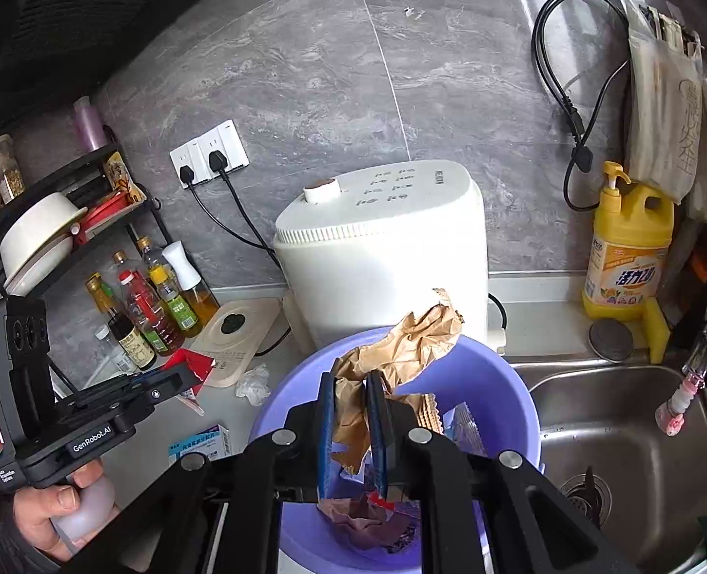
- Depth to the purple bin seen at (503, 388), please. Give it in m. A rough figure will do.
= 0.18
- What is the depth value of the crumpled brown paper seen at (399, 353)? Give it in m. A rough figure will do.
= 0.13
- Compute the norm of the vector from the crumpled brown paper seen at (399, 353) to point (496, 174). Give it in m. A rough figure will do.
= 0.35
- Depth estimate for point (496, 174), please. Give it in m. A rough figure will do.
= 0.36
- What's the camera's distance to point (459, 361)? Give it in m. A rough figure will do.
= 0.22
